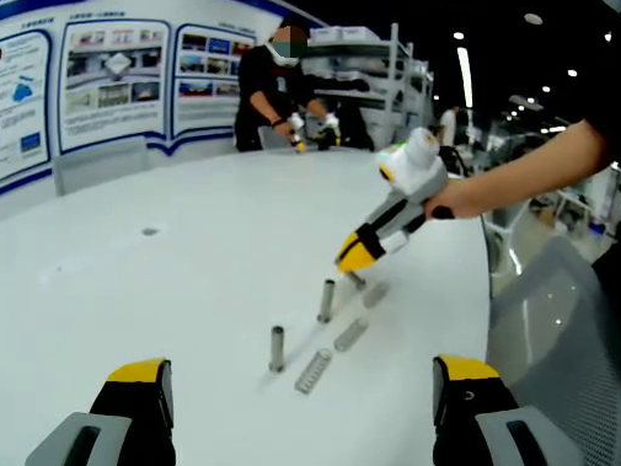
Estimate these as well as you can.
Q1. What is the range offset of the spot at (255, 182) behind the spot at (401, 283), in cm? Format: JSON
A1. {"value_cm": 42.4}

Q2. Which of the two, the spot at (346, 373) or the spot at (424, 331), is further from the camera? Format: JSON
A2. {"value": "spot at (424, 331)"}

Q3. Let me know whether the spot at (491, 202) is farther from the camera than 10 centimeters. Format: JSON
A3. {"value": true}

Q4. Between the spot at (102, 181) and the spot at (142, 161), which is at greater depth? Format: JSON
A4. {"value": "spot at (142, 161)"}

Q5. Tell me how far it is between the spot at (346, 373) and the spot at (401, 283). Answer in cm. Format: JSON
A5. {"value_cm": 19.6}

